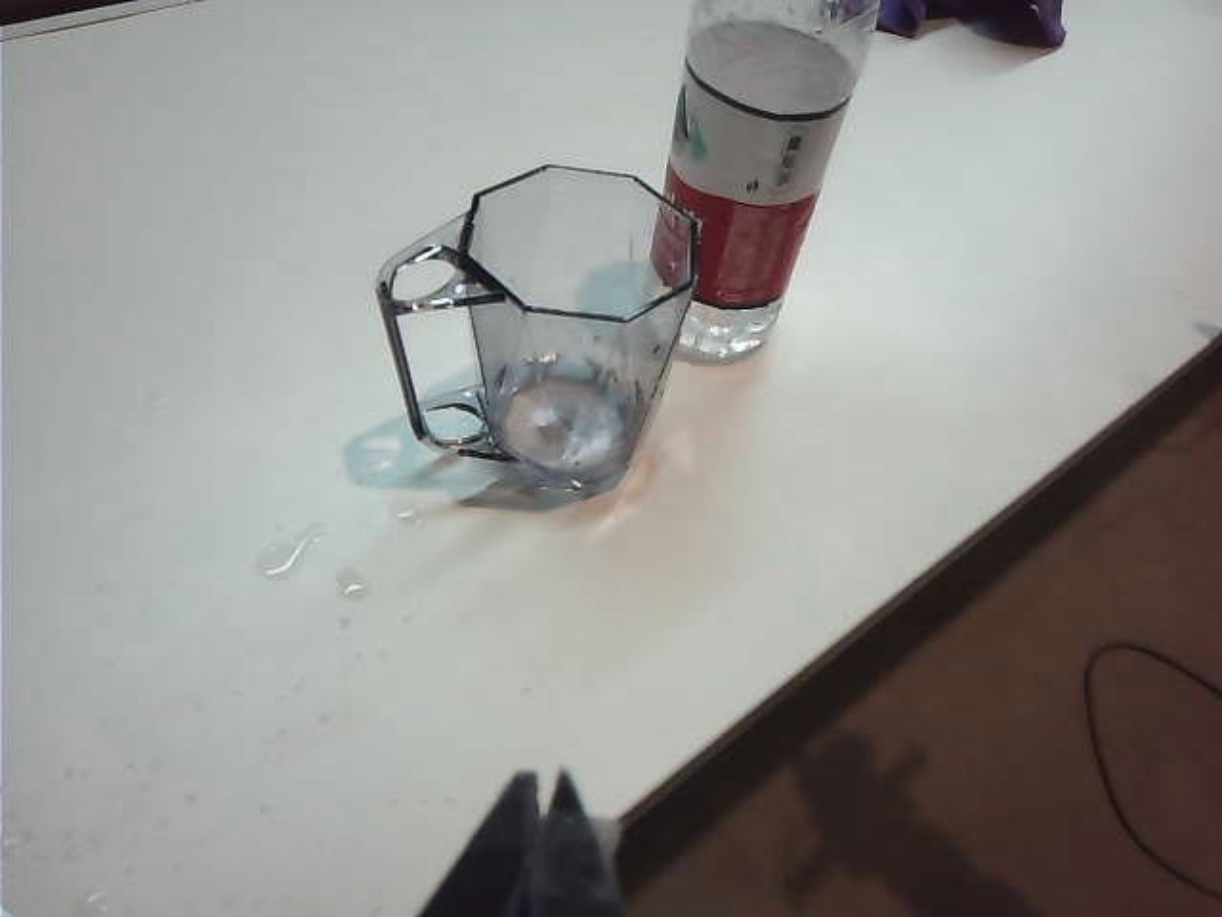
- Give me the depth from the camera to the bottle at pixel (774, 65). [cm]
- 29.8 cm
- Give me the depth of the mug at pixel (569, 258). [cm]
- 33.1 cm
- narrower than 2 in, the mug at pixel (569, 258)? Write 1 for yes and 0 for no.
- 0
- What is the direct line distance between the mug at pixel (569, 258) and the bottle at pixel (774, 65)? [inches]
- 3.9 in
